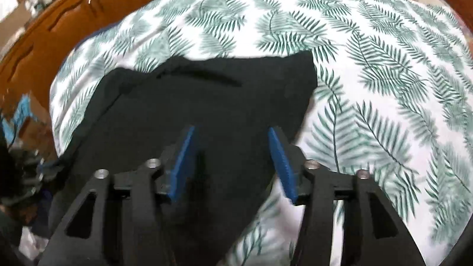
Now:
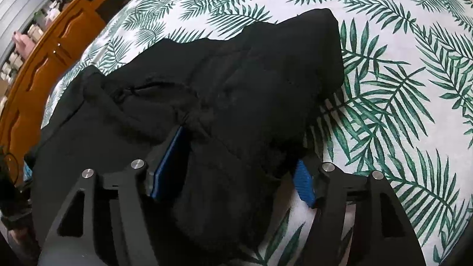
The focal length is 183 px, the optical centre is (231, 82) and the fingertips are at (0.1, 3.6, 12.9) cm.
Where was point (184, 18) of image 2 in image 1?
[260, 47]
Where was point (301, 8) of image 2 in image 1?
[367, 95]
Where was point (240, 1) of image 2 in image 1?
[318, 58]
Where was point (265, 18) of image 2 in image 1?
[339, 93]
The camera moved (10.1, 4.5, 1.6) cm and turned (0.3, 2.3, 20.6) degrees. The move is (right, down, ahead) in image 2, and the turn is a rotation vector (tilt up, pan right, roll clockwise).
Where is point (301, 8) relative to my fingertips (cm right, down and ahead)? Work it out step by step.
In image 1: (367, 95)
Lens distortion: too large to triangulate
Estimated depth ≈ 21.2 cm
Right of the camera ≈ 9.1 cm
Down from the camera ≈ -9.6 cm
From the fingertips = (right, down, depth) - fingertips = (9.1, -9.6, 21.2) - (0.1, 3.6, 12.9) = (9.0, -13.2, 8.3) cm
Would the fingertips close on that exact spot? no
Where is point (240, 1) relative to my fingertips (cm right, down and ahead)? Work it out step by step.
In image 1: (318, 58)
Lens distortion: too large to triangulate
Estimated depth ≈ 27.9 cm
Right of the camera ≈ 1.4 cm
Down from the camera ≈ -13.2 cm
From the fingertips = (right, down, depth) - fingertips = (1.4, -13.2, 27.9) - (0.1, 3.6, 12.9) = (1.3, -16.8, 15.0) cm
Would the fingertips close on that exact spot? no
